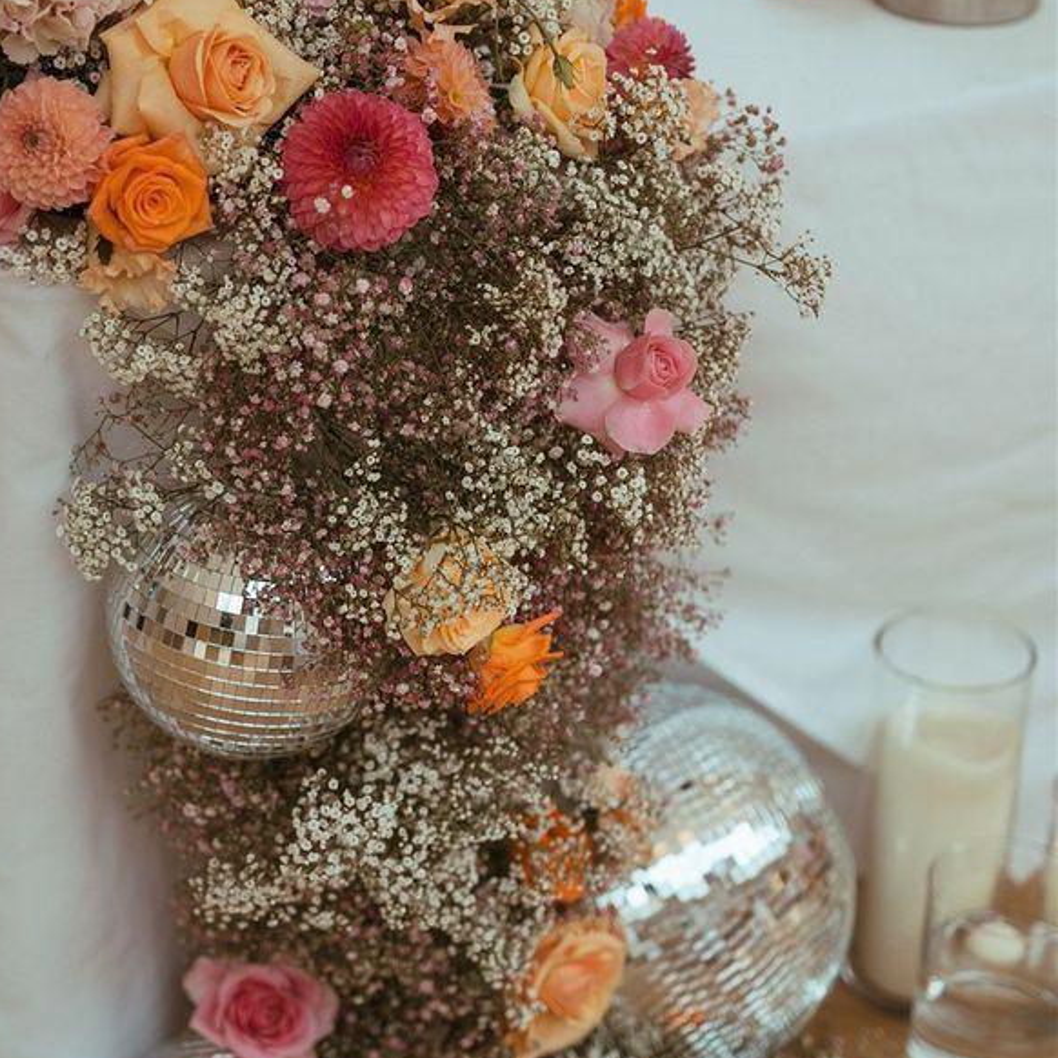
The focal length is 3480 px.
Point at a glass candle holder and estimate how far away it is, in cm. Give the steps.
Pixel: (935, 773)
Endpoints: (878, 997), (975, 617)
Apparent span = √((975 - 878)² + (997 - 617)²) = 392 px
Physical span ≈ 26.6 cm
Distance from the camera = focal length × physical span / apparent span = 3480 × 26.6 / 392 = 236.1 cm
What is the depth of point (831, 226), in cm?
218.9
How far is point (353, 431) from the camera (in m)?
1.909
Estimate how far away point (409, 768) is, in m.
2.024
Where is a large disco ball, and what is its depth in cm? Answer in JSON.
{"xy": [729, 889], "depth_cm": 220.6}
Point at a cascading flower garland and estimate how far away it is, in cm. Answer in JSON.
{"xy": [348, 366], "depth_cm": 187.8}
